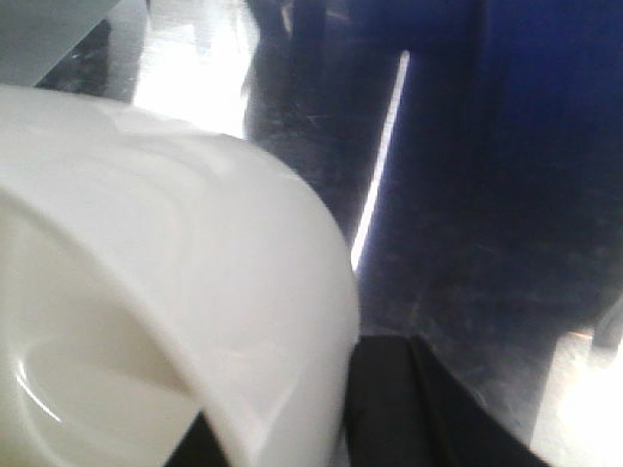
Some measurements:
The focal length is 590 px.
What is the distance between the camera and point (221, 187) (centimeters)? Tell me briefly.
Answer: Its depth is about 9.9cm.
Determine whether point (98, 128) is positioned farther from the camera than point (348, 190).
Answer: no
How far does point (228, 412) sit from point (348, 190) (centimeters)? Tell me briefly.
Answer: Around 32.9cm, point to point.
